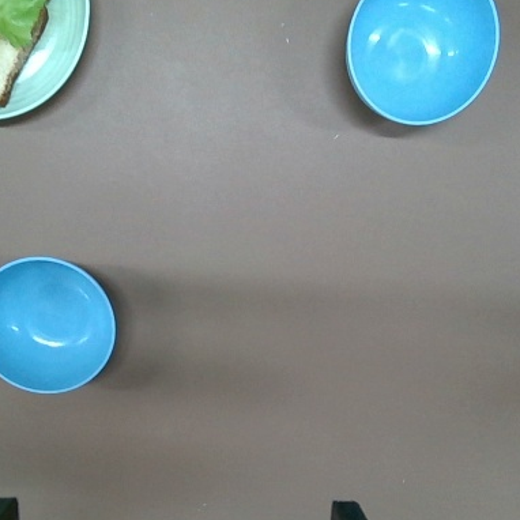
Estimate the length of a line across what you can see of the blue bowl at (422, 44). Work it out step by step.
Actual size ≈ 12.9 cm
Edges: (347, 52), (497, 52)
Apparent size = 497 - 347 = 150 px
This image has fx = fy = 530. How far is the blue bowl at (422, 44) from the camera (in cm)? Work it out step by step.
Distance from the camera = focal length · actual size / apparent size = 530 · 12.9 / 150 = 45.6 cm
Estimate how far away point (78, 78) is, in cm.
49.7
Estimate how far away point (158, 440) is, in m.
0.591
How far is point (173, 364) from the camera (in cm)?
57.0
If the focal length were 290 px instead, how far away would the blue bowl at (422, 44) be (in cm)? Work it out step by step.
Distance from the camera = focal length · actual size / apparent size = 290 · 12.9 / 150 = 24.9 cm
